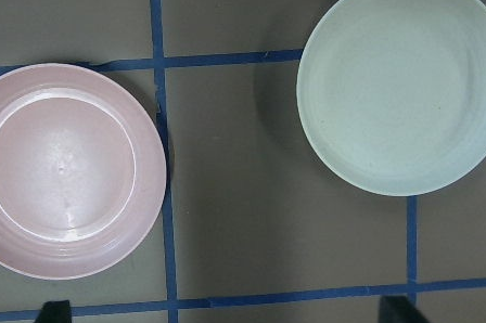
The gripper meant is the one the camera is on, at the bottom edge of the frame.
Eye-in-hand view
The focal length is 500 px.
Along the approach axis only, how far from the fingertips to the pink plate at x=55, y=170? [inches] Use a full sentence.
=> Moving straight along its axis, the tool tip reaches the level of the pink plate at x=55, y=170 after 12.9 in.
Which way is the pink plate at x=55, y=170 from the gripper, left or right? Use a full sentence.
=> With the gripper as reference, the pink plate at x=55, y=170 sits to the left.
